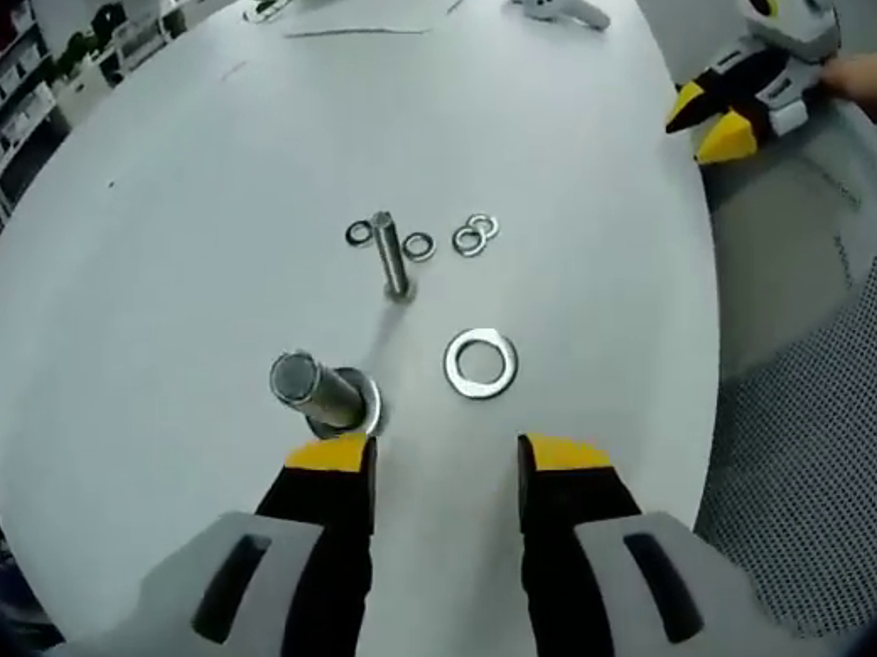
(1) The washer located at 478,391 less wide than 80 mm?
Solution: Yes.
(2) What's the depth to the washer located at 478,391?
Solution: 161 mm.
